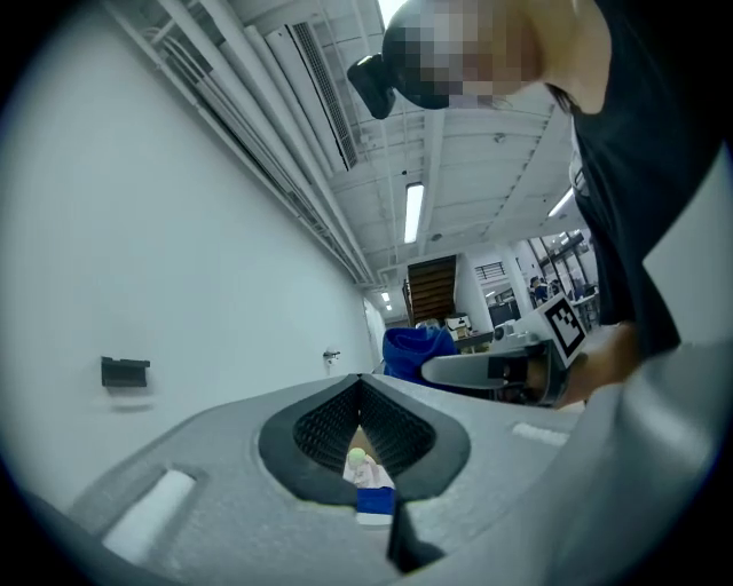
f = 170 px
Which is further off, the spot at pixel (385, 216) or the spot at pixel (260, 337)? The spot at pixel (385, 216).
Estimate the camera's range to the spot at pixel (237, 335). 0.86 m.
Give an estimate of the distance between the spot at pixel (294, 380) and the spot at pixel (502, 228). 4.67 m.
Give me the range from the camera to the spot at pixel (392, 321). 4.33 m.
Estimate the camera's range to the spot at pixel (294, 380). 1.24 m.
